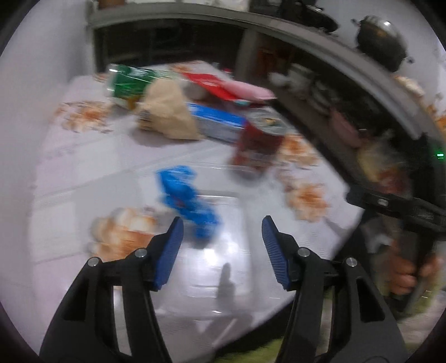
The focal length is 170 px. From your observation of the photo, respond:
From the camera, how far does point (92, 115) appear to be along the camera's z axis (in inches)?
11.14

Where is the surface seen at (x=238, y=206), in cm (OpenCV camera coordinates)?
(2.1, 3.9, 23.3)

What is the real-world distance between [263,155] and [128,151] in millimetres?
213

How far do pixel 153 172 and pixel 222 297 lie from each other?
19.0cm

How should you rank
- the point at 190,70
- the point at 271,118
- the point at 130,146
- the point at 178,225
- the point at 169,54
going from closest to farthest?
the point at 178,225, the point at 271,118, the point at 130,146, the point at 190,70, the point at 169,54

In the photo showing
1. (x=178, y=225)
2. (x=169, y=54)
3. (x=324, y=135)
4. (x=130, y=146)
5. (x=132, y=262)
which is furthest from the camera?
(x=169, y=54)

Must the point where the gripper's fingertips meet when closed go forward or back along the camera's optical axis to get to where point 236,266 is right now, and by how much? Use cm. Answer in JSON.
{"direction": "forward", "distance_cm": 5.1}

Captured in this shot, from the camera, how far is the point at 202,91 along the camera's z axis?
0.361 meters

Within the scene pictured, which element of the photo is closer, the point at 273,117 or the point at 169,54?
the point at 273,117

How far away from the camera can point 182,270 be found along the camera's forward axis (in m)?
0.166

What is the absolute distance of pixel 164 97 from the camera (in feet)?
0.758

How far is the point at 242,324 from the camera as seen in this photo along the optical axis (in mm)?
137

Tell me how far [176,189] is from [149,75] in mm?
264

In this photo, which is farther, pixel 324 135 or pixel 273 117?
pixel 324 135

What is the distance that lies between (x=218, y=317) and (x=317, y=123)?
864mm

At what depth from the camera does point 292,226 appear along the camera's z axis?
229 millimetres

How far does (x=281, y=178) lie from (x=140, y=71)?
1.098 feet

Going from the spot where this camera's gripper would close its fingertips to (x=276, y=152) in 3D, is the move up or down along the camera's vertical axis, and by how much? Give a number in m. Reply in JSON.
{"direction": "up", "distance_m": 0.070}

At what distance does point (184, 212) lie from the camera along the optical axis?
0.172m

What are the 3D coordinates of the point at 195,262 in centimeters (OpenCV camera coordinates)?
(-3.1, 9.5, 17.5)

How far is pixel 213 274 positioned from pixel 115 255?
4.56 inches

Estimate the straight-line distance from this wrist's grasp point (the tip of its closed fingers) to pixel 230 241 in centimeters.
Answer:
8.2

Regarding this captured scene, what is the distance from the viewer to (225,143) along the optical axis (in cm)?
30.5

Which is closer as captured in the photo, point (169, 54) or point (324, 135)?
point (324, 135)

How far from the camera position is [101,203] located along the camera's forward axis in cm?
18.6

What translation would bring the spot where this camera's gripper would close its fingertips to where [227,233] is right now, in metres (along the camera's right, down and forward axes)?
(0.005, 0.034, 0.075)

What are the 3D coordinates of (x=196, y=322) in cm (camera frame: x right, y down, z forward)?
(-2.8, 15.2, 13.1)
